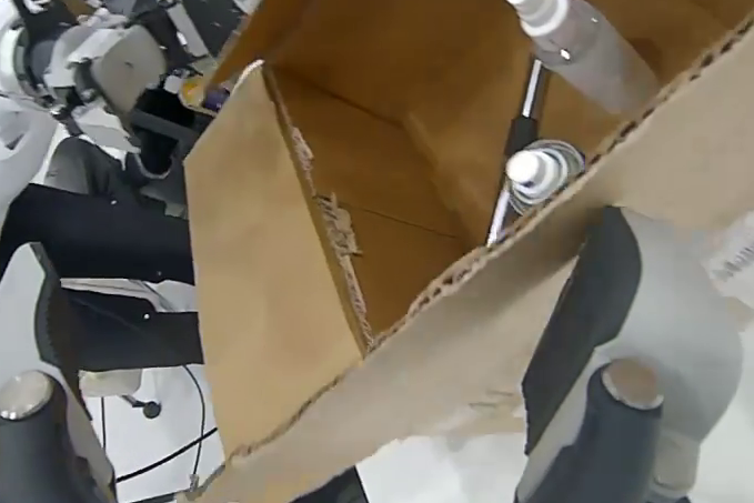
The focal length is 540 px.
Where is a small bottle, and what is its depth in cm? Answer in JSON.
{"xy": [569, 32], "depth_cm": 27.8}
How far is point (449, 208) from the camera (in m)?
0.433
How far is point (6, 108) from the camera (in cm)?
45.2
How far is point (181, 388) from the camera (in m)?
1.819
